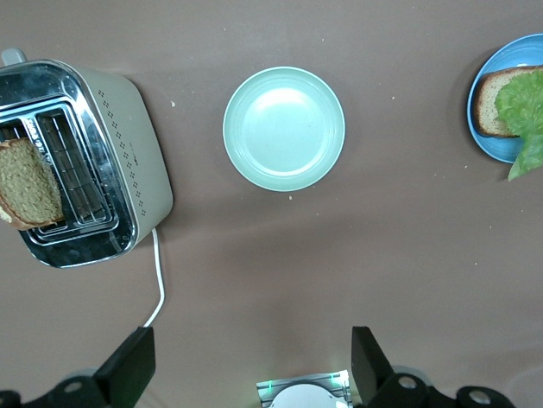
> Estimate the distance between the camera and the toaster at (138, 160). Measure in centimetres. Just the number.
47.1
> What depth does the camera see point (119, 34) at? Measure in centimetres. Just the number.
53.2
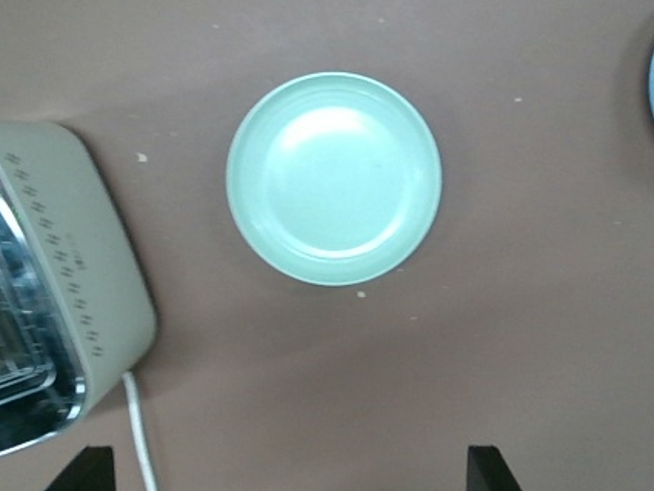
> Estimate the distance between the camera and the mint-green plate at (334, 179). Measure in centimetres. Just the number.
57.4
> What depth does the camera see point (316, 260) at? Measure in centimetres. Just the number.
58.3
